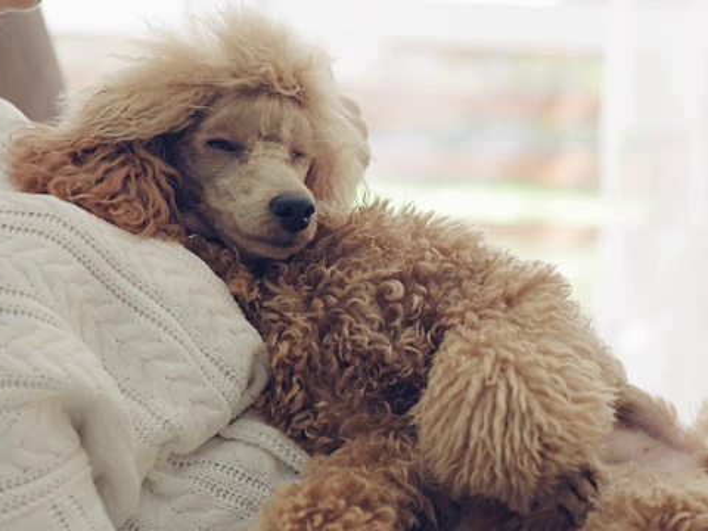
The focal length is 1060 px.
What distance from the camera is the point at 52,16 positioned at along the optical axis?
242 cm

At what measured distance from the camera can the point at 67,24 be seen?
2406 millimetres

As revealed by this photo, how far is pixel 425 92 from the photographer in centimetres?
266

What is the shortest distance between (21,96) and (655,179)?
158cm

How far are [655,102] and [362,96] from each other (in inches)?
27.2

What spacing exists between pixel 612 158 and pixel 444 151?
44 cm

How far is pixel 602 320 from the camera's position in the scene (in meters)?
2.45

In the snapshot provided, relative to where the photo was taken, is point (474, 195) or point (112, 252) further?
point (474, 195)

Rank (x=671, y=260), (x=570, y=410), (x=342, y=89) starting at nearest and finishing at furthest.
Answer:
1. (x=570, y=410)
2. (x=342, y=89)
3. (x=671, y=260)

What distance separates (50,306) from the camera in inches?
30.7

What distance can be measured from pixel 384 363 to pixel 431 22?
187cm

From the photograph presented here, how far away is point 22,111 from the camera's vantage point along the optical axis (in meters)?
1.29

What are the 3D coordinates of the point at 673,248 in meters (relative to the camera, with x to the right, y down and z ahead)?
(0.72, -0.04, 2.41)

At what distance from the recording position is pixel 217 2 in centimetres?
106

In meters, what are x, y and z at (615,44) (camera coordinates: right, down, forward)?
(0.61, -0.51, 2.47)

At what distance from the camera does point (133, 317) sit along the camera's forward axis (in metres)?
0.82

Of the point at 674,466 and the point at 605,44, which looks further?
the point at 605,44

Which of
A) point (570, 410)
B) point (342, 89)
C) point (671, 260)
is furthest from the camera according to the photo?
point (671, 260)

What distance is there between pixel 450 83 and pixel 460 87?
30 mm

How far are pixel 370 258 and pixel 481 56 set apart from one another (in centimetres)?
187

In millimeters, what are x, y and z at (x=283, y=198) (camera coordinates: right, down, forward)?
(-57, -54, 859)

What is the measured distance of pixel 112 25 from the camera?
7.87 feet

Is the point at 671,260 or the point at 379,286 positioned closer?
the point at 379,286
